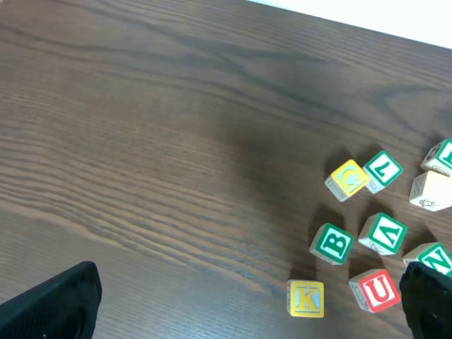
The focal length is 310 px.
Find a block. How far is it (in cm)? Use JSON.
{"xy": [434, 186], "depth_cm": 30.8}
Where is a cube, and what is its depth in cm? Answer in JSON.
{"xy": [377, 295], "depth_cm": 27.8}
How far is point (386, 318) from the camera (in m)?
0.302
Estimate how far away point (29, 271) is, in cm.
31.2
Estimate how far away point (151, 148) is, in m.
0.353
